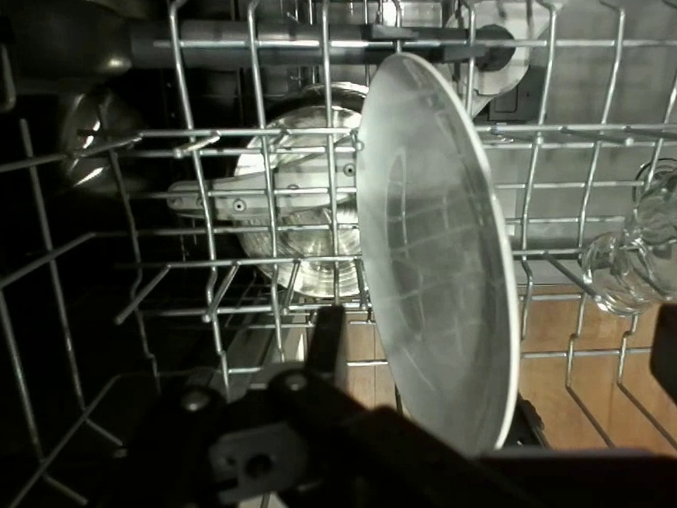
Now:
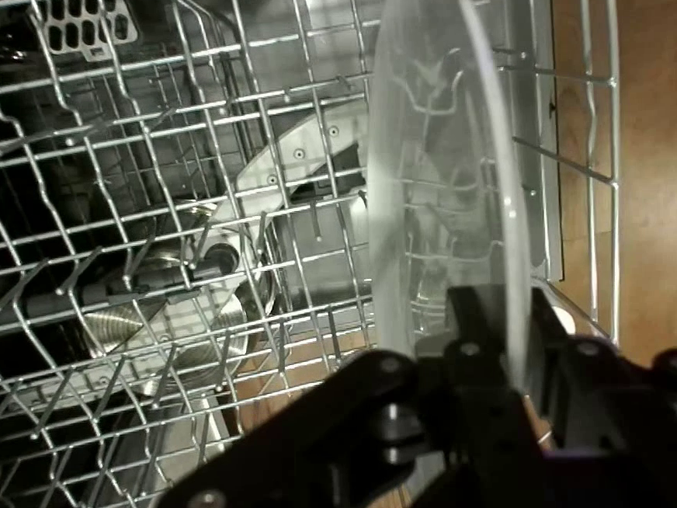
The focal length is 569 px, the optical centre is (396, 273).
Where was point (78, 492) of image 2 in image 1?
[224, 337]
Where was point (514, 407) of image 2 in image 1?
on the gripper
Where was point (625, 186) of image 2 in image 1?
out of view
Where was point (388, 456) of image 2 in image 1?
on the gripper
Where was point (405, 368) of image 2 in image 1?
on the gripper
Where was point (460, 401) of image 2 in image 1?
on the gripper
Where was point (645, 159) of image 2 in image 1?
out of view
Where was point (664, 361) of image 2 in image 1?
on the gripper
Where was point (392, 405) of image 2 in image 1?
on the gripper
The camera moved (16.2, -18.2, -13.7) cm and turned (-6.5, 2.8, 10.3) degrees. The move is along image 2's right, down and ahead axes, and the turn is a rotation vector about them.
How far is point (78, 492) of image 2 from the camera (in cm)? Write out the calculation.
Match in image 1: (224, 337)
Lens distortion: small
Without the rotation = (224, 337) rotated by (6.5, -2.8, -10.3) degrees = (204, 305)
Shift in y = 305 - 492 = -187 px
Pixels from centre = 305 - 273 = 32 px
Depth = (focal length · move down - pixels from centre · move ahead) / shift = (569 · (-18.2) - 32 · (-13.7)) / (-187) = (-10355.8 - (-438.4)) / (-187) = -9917.4 / (-187) = 53.0 cm
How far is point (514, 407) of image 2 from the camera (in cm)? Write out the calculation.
Match in image 1: it moves with the camera, so can't triangulate
Depth ≈ 9.9 cm
